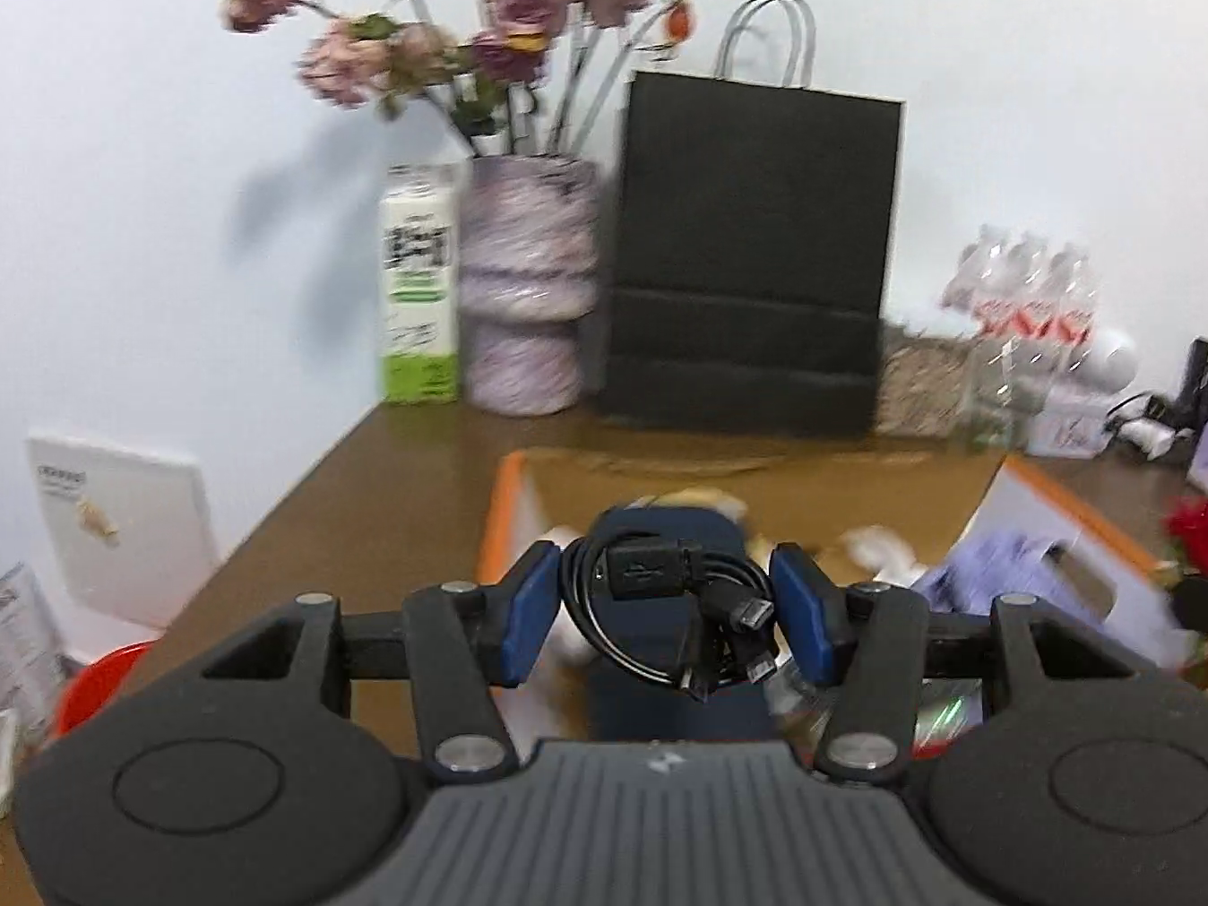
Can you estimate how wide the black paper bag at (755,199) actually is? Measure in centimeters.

24.9

